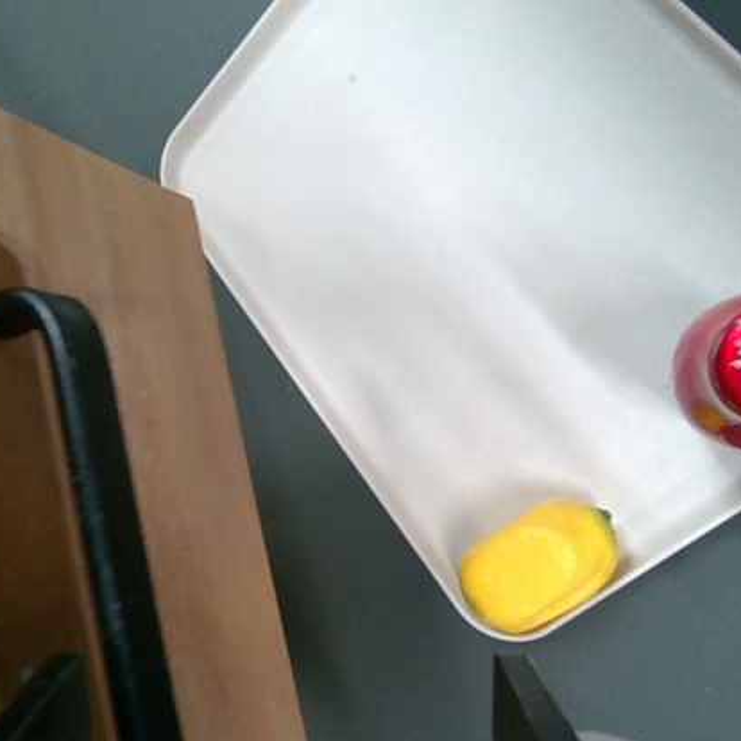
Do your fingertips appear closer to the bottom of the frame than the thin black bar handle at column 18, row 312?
Yes.
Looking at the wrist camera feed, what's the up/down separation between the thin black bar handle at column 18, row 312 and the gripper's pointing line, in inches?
Up by 3.1 inches.
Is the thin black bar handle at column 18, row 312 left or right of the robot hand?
Left.
